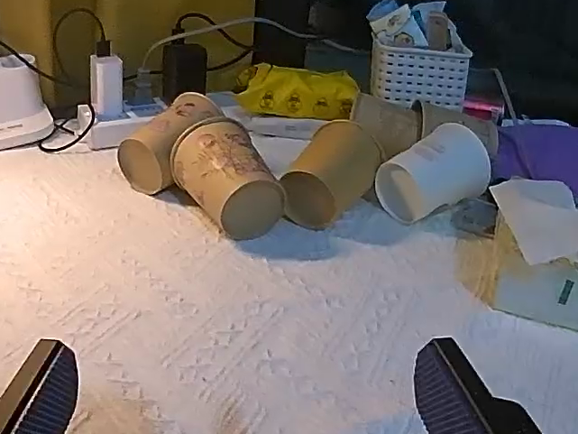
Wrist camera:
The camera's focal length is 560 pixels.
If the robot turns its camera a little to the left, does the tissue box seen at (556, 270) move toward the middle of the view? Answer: No.
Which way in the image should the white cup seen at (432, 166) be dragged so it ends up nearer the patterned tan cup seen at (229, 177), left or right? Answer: Left.
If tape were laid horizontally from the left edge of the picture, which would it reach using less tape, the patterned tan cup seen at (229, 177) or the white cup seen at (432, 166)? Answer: The patterned tan cup.
